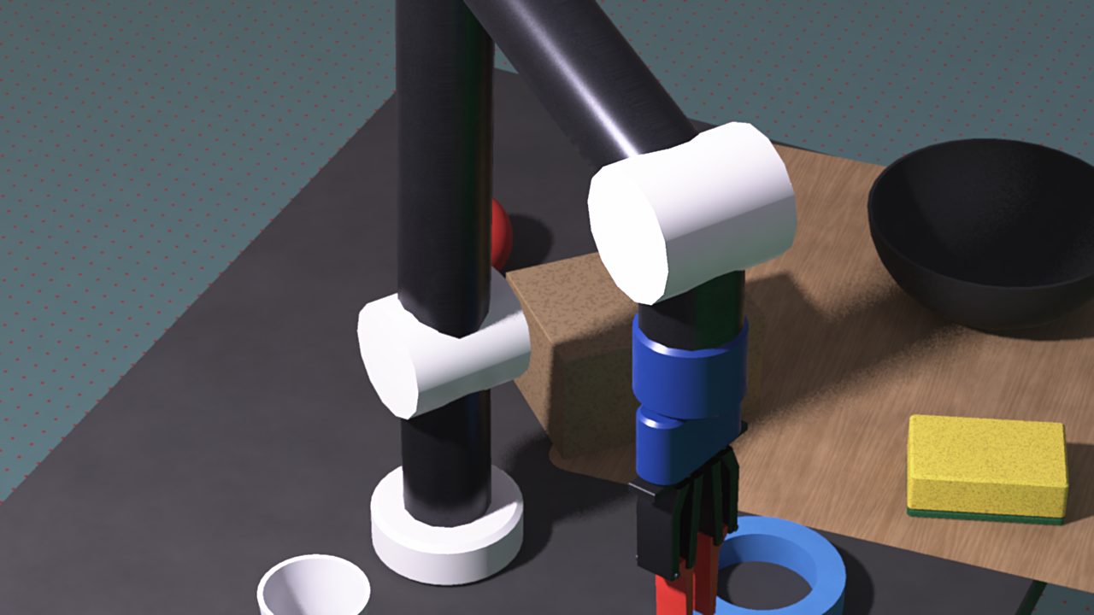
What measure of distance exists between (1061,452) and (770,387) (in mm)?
226

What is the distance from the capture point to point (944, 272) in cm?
240.0

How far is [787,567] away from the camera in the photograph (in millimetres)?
2137

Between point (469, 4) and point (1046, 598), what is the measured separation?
175.4cm

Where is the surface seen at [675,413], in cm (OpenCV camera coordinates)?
(7.1, 5.9, 176.5)

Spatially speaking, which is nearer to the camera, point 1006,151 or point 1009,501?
point 1009,501

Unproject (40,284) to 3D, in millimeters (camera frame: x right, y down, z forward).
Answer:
(-607, -28, 3845)

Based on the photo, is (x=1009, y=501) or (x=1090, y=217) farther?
(x=1090, y=217)

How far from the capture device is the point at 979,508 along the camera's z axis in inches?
85.38

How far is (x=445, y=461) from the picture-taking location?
2081 millimetres

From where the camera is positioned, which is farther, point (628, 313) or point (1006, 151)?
point (1006, 151)

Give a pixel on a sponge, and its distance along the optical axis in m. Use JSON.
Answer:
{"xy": [986, 470], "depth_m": 2.162}

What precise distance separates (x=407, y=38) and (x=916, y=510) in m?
0.528

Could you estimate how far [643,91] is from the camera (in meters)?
1.739

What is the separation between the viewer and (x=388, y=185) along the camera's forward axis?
8.194 feet

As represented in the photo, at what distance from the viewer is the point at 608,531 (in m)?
2.166

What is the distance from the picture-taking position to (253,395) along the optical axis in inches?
89.90

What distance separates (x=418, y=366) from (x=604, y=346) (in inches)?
8.55
